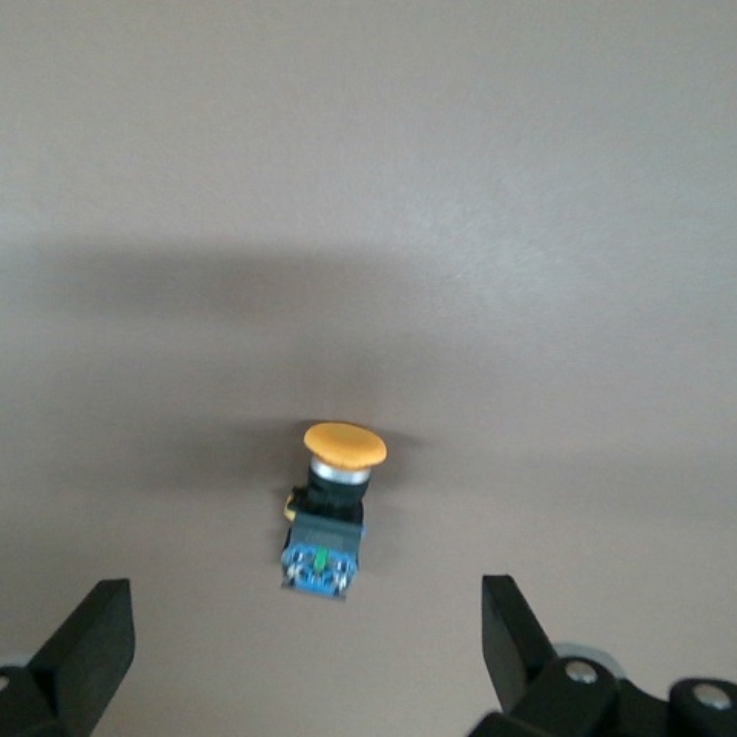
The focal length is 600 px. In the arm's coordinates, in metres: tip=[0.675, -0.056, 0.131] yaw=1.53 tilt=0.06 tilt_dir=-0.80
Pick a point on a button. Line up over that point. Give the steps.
Button: at (330, 515)
Going straight down, the gripper lands at: (330, 465)
Offset right in the image ~ 0.000 m
Offset up in the image ~ -0.025 m
Image right, in the arm's axes = (cos(yaw), sin(yaw)) = (cos(1.53), sin(1.53)) = (0.041, 0.999)
Image up, in the arm's axes = (-sin(yaw), cos(yaw)) = (-0.999, 0.041)
Move = offset right * image right + offset up * image up = 0.000 * (0.041, 0.999) + (-0.025) * (-0.999, 0.041) = (0.025, -0.001) m
New position = tip + move = (0.675, -0.056) + (0.025, -0.001) = (0.700, -0.057) m
Distance to move = sqrt(0.025**2 + (-0.001)**2) = 0.025 m
Already lined up (within 0.02 m)? 0.025 >= 0.02, so no
